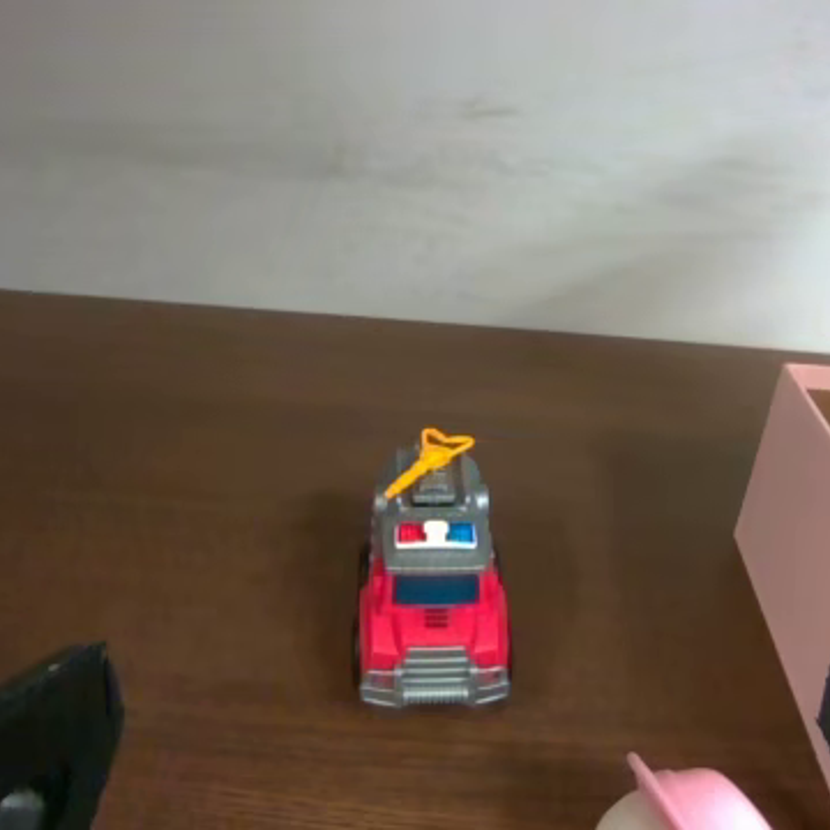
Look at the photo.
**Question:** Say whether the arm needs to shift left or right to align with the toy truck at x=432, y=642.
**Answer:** Left.

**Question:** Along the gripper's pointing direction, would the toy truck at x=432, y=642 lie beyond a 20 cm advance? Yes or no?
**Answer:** no

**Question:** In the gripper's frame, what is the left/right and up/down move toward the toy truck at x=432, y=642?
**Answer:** 1.7 cm left and 12.5 cm down.

